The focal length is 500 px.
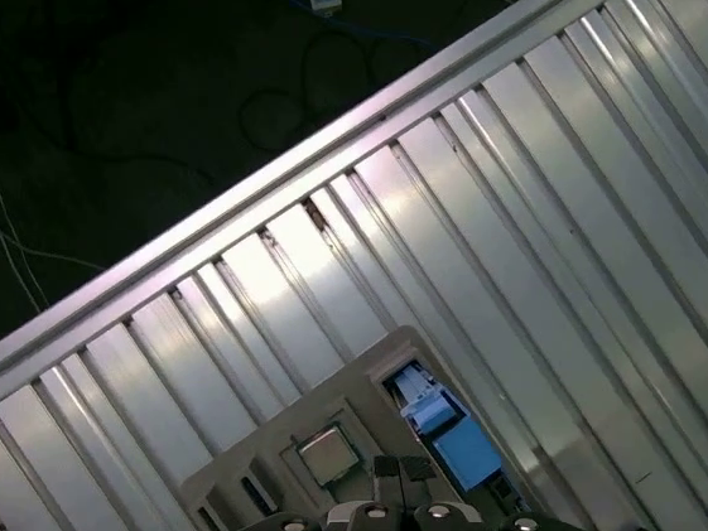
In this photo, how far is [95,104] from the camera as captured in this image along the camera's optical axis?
121.5cm

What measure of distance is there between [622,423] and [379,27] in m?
1.135

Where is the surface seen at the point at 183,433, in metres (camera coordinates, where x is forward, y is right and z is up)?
(0.368, -0.126, -0.125)

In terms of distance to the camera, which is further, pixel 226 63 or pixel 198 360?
pixel 226 63

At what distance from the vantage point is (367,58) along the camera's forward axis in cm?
123.9

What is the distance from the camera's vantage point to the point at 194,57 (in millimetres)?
1226

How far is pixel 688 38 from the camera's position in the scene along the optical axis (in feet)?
1.305

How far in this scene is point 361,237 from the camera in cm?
38.4

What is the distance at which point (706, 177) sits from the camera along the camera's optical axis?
0.389m

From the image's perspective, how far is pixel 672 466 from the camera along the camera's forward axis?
37.3 centimetres

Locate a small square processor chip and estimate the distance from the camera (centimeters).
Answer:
[328,454], 34.7 centimeters

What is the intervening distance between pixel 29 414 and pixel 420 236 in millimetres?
319

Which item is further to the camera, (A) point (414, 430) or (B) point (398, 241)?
(B) point (398, 241)

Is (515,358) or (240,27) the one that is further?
(240,27)

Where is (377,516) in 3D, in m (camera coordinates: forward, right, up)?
(0.112, 0.006, -0.058)

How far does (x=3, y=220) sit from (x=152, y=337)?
3.562 feet

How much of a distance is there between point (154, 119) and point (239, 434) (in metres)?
1.046

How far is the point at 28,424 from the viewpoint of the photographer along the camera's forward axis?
367 mm
